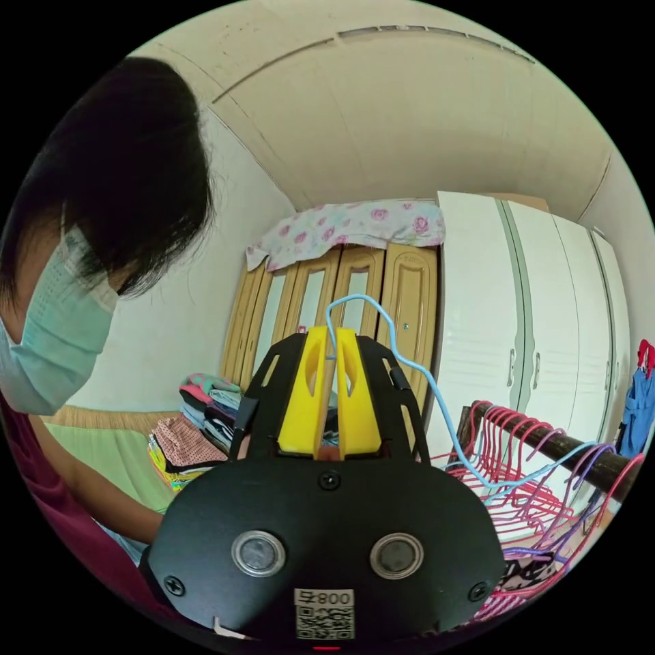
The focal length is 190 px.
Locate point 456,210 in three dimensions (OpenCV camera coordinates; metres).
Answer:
(1.026, -0.959, 1.112)

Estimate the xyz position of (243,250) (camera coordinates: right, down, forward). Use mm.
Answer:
(-1144, -1154, 2414)

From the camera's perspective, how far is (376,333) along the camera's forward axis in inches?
63.48

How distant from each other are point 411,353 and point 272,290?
5.758ft

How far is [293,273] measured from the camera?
214.8 cm

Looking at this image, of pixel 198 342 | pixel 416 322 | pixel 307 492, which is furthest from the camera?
pixel 198 342

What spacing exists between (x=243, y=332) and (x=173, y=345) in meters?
0.915

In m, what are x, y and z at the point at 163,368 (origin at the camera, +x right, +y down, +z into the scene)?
(-1.862, 0.410, 1.717)

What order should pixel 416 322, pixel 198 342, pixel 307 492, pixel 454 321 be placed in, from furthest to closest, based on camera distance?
pixel 198 342
pixel 416 322
pixel 454 321
pixel 307 492

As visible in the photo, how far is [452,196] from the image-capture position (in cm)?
112.5

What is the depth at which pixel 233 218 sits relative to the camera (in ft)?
6.953

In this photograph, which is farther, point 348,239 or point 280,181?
point 280,181

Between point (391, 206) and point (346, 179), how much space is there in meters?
1.194

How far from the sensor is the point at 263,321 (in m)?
2.357

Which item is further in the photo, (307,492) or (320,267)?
(320,267)

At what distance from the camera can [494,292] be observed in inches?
37.37

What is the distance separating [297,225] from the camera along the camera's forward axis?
2.039m

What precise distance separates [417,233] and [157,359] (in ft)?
9.549

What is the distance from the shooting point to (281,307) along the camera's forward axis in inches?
86.46

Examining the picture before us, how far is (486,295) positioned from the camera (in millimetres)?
986

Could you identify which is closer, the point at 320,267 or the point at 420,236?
the point at 420,236

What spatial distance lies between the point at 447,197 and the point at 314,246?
1358mm

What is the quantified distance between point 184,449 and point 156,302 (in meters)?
1.510
